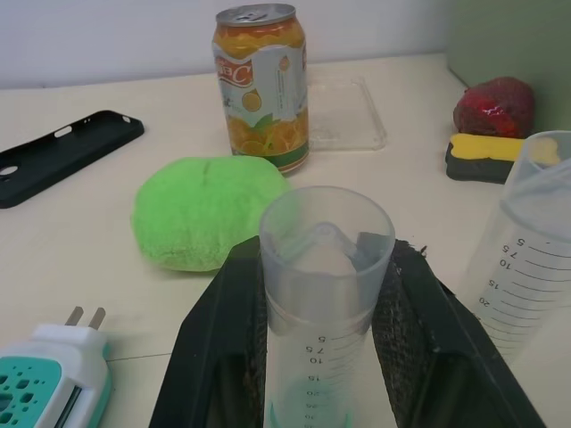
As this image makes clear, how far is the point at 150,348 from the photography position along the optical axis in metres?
0.185

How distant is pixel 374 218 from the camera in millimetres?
84

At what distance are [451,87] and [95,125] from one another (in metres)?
0.411

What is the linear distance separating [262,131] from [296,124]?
27mm

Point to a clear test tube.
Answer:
(326, 293)

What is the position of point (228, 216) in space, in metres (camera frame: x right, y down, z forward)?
(-0.032, 0.000, 0.200)

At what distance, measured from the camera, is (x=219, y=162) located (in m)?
0.224

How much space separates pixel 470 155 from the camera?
0.269 m

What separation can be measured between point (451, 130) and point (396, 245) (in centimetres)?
29.5

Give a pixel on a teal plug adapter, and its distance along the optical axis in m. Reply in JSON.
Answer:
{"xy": [49, 383], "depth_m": 0.140}

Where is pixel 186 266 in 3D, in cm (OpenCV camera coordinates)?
(-5.9, 3.0, 20.9)

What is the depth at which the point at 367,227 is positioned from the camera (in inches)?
3.41

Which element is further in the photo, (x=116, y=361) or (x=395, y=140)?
(x=395, y=140)

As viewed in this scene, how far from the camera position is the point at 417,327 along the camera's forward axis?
6.3 cm

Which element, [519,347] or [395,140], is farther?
[395,140]

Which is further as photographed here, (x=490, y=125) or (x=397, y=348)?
(x=490, y=125)

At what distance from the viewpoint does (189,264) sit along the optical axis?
208 mm

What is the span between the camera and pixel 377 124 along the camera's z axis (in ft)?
1.159

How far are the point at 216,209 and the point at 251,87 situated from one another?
0.325ft
